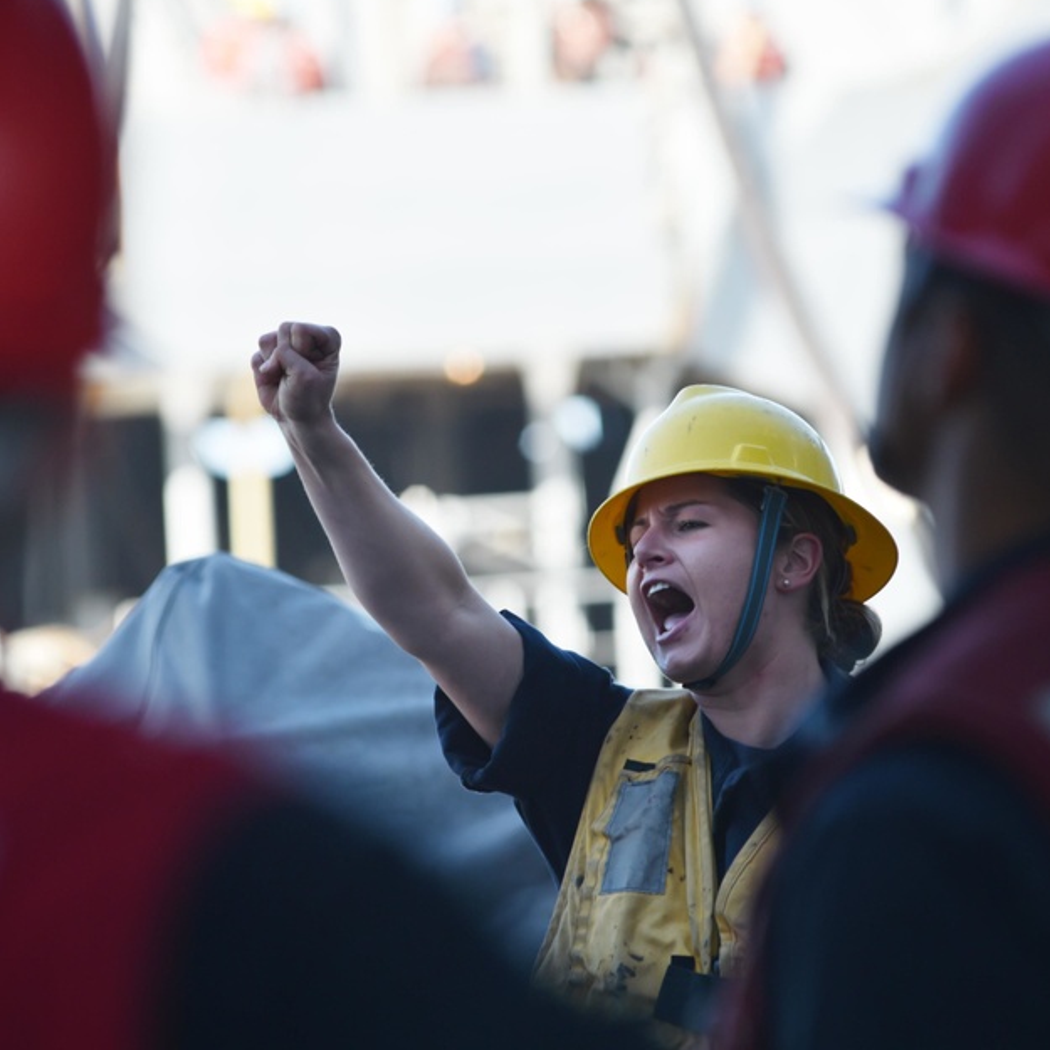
I'd like to know the distance between the yellow hard hat seen at [741, 454] and the yellow safety vest seen at [649, 871]. I need it in m. 0.5 metres.
Give me the depth of the yellow hard hat seen at [741, 454]. I need it in m. 3.0 metres.
teleop here, will the yellow hard hat seen at [741, 454] fit between the pads at 0.6 metres open? (Y/N) Y.
